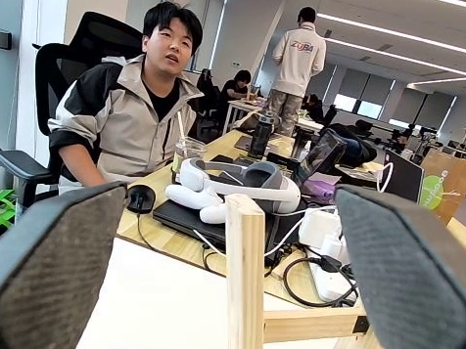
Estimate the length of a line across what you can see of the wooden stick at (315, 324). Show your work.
True size ≈ 2.5 cm
Endpoints: (314, 310), (316, 338)
Size in pixels = √((316 − 314)² + (338 − 310)²) = 28 px
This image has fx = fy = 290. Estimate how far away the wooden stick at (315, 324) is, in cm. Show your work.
Distance = focal length × true size ÷ size in pixels = 290 × 2.5 ÷ 28 = 25.9 cm
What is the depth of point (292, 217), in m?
0.740
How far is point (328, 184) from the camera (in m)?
1.046
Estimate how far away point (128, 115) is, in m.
0.987
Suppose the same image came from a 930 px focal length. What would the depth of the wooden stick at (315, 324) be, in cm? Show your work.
Distance = focal length × true size ÷ size in pixels = 930 × 2.5 ÷ 28 = 83.0 cm
